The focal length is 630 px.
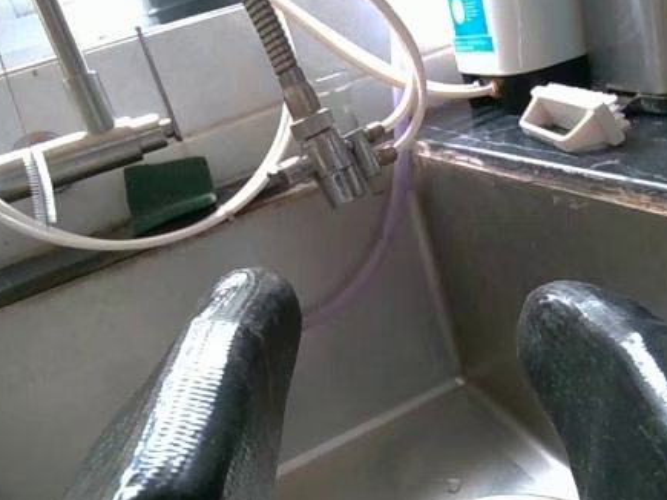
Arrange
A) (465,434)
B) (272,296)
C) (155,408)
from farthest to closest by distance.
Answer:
1. (465,434)
2. (272,296)
3. (155,408)

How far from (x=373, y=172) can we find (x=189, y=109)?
18.1 centimetres

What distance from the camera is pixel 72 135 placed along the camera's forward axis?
42.1 centimetres

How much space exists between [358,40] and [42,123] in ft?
0.79

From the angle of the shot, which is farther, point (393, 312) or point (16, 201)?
point (393, 312)

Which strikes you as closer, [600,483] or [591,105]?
[600,483]

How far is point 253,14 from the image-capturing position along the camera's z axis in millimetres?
320

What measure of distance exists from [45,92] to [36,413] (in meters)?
0.23

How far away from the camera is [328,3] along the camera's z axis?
478 millimetres

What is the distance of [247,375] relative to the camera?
6.9cm

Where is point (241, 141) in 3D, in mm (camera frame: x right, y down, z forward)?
(-71, -84, 486)

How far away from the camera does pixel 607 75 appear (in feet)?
1.25

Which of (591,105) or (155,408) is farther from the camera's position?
(591,105)

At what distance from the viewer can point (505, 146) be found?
37.2 cm

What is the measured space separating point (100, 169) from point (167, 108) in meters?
0.07

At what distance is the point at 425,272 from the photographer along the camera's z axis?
1.682 feet

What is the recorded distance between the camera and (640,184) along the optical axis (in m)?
0.27

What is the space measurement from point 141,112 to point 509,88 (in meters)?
0.26

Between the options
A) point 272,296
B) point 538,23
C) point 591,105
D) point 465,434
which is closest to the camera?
point 272,296

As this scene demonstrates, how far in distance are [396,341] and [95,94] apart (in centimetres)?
29.9

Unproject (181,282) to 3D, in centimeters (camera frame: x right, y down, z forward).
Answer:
(-11.0, 2.5, 45.4)

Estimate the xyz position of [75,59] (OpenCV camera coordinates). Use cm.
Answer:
(-16.6, -12.4, 41.0)

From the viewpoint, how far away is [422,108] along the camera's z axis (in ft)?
1.23
